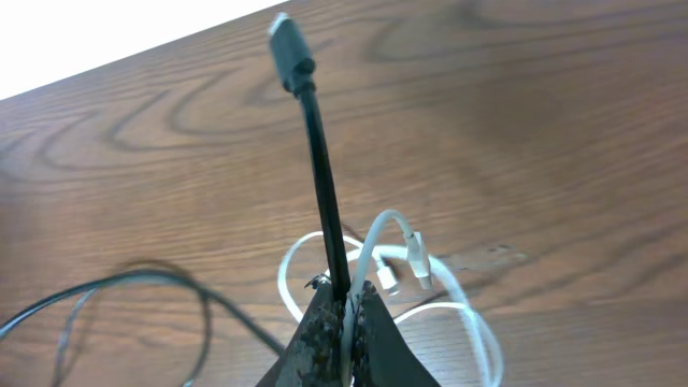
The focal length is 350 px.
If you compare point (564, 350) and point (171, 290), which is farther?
point (171, 290)

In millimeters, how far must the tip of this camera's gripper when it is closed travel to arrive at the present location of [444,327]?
228

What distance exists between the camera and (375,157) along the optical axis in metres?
0.331

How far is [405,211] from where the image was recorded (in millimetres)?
315

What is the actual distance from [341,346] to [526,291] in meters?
0.269

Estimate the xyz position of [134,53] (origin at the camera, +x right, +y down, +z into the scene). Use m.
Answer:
(-0.257, -0.173, 0.432)

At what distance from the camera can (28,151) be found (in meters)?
0.457

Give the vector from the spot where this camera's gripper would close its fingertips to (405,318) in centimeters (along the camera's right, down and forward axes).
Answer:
(5.6, 7.5, 20.5)

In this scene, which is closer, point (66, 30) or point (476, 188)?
point (476, 188)

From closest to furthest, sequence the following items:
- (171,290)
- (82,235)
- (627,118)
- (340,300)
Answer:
(340,300), (627,118), (171,290), (82,235)

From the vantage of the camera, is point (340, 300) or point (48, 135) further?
point (48, 135)

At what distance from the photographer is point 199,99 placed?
396mm

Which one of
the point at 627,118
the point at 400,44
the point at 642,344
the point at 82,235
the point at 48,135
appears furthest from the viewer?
the point at 48,135

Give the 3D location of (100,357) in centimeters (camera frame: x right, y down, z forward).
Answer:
(-26.1, 18.0, 37.5)

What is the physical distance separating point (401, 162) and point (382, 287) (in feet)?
0.375

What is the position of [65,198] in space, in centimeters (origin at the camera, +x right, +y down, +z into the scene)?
(-34.1, 0.8, 42.7)

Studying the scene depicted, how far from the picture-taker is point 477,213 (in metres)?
0.298

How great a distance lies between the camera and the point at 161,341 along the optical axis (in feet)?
1.177

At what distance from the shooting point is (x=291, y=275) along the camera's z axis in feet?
1.094

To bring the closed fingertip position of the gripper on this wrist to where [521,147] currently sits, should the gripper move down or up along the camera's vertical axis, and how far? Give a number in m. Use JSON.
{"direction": "up", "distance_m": 0.073}

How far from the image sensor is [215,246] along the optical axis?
360mm

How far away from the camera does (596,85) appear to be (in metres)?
0.291

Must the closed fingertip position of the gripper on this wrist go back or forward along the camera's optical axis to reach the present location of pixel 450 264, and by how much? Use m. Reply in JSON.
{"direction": "forward", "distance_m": 0.203}

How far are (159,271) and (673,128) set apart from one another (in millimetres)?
486

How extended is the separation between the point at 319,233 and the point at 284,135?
0.355 ft

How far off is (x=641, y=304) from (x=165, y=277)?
0.427 m

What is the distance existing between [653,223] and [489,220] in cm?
11.7
